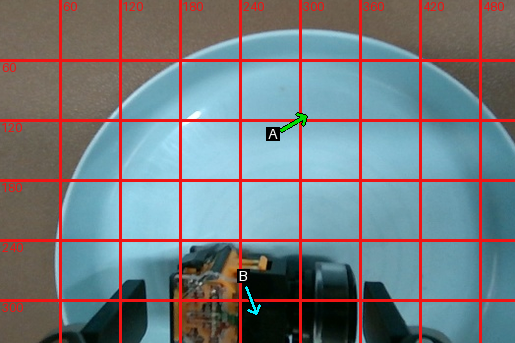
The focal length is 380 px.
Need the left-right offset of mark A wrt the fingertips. Right by 2 centimetres
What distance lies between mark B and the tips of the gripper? 3 centimetres
